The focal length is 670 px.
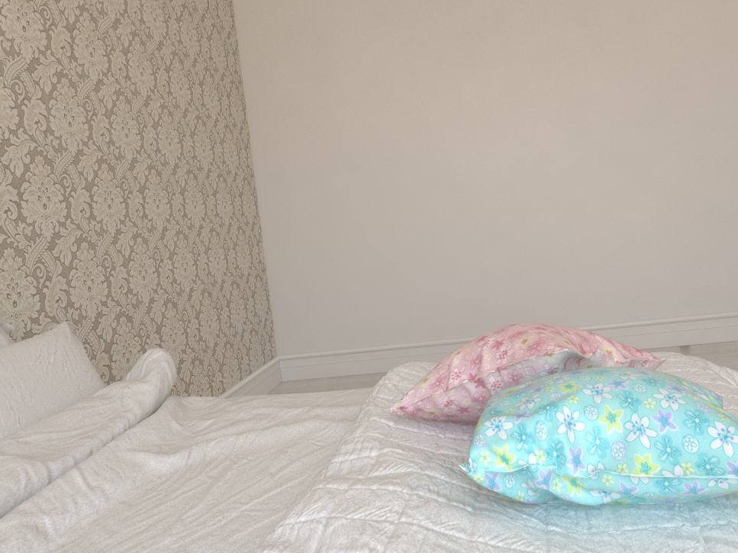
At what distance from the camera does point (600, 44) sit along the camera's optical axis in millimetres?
3668

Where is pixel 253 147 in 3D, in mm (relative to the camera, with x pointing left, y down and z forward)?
(709, -792, 4083)

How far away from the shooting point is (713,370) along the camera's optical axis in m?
1.40

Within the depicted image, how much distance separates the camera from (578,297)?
3.83 metres

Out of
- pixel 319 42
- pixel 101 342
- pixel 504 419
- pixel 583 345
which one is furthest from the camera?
pixel 319 42

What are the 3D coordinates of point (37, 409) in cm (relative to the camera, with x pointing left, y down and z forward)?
(72, 29, 151)

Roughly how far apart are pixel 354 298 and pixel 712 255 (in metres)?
2.01

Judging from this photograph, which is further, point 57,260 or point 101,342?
point 101,342

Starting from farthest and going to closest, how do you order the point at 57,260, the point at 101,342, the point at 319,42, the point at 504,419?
the point at 319,42, the point at 101,342, the point at 57,260, the point at 504,419

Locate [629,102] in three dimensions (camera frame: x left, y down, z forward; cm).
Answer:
(-145, -97, 367)

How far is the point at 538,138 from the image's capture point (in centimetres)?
378

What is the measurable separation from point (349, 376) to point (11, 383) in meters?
2.70

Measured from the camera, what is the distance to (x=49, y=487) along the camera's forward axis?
111 cm

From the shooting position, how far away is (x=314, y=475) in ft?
3.77

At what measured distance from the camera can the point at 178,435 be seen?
146 centimetres

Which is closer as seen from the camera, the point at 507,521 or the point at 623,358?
the point at 507,521

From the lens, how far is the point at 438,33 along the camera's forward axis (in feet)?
12.5

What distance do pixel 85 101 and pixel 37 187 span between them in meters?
0.46

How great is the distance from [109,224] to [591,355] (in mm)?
1940

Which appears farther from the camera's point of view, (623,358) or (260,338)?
(260,338)

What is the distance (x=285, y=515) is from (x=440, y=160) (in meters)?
3.23

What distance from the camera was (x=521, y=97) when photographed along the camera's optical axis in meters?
3.77

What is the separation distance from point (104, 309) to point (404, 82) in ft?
7.35
